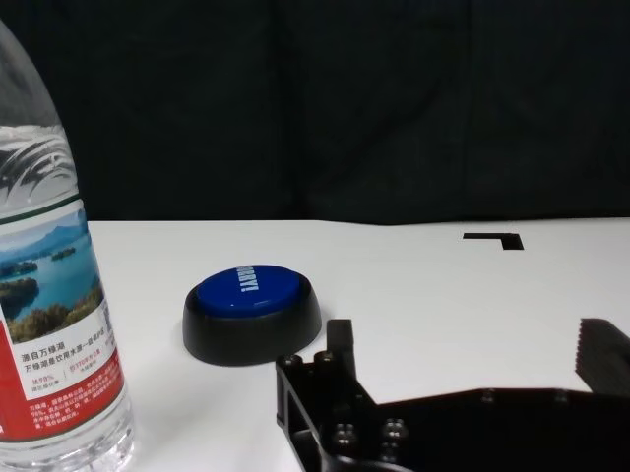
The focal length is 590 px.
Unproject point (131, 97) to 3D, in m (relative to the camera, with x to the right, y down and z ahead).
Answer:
(-0.186, -0.141, 0.578)

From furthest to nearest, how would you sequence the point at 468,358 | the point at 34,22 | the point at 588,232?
the point at 34,22, the point at 588,232, the point at 468,358

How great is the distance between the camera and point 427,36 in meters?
0.504

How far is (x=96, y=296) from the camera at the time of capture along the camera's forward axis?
244 mm

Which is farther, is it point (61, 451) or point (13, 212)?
point (61, 451)

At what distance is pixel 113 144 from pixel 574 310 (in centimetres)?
45.5

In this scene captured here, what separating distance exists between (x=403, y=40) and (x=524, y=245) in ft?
0.660

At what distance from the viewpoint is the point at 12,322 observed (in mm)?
216

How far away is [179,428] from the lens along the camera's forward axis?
297mm

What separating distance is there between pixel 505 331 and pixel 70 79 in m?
0.463

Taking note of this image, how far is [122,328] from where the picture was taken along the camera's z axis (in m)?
0.407

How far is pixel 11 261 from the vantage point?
210 mm

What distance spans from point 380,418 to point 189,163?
1.730ft

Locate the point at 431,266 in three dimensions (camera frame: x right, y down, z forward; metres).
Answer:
(0.085, 0.018, 0.471)

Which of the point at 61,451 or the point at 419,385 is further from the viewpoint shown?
the point at 419,385

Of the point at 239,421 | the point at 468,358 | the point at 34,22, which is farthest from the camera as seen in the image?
the point at 34,22

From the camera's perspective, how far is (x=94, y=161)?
2.022 feet

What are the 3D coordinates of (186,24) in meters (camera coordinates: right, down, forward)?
(-0.125, -0.200, 0.545)

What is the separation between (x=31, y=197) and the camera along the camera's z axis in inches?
8.28

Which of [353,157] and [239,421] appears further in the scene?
[353,157]

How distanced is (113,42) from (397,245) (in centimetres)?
32.1

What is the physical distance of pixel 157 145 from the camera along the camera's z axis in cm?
59.9

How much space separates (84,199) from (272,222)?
0.677 feet
